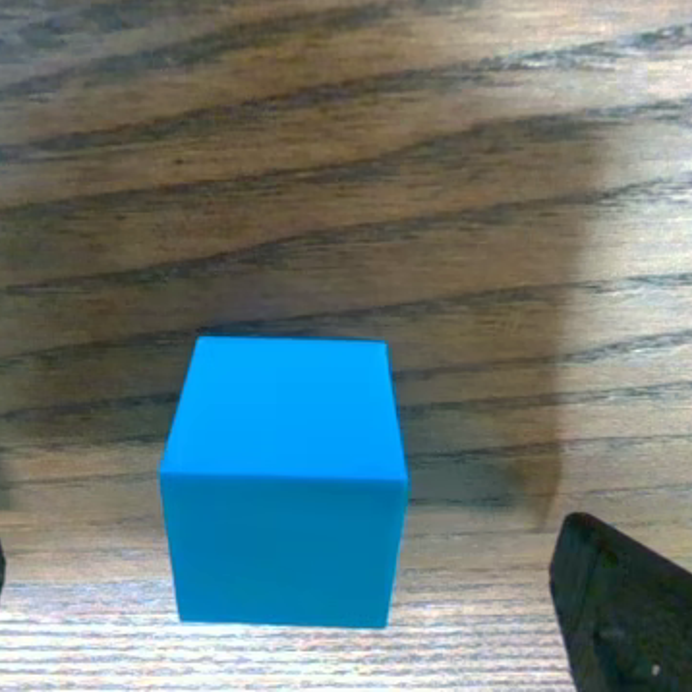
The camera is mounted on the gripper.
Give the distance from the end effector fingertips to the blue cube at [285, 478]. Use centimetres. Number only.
3.8

